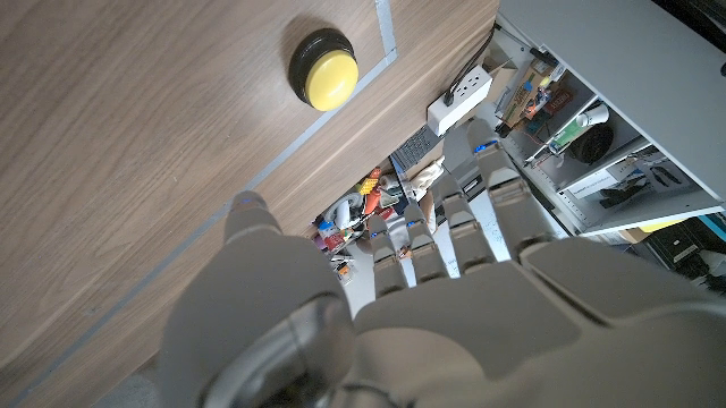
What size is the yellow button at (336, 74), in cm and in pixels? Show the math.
True size ≈ 6.7 cm
Opposite edges: (310, 102), (352, 59)
Size in pixels = √((352 - 310)² + (102 - 59)²) = 60 px
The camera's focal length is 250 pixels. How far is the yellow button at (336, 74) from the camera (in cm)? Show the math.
Depth = focal length × true size / size in pixels = 250 × 6.7 / 60 = 27.9 cm
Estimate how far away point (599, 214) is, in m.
1.81
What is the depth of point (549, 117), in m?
1.86
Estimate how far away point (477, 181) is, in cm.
197.0
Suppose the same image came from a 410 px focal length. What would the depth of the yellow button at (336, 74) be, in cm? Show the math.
Depth = focal length × true size / size in pixels = 410 × 6.7 / 60 = 45.8 cm
